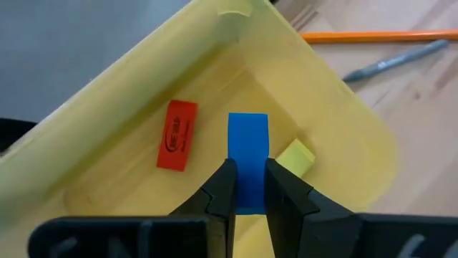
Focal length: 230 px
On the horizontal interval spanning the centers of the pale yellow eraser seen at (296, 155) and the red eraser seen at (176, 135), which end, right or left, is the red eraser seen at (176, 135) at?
left

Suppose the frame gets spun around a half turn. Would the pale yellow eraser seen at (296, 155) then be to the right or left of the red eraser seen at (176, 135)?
left

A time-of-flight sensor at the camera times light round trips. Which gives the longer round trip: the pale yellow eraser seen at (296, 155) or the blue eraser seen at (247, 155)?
the pale yellow eraser

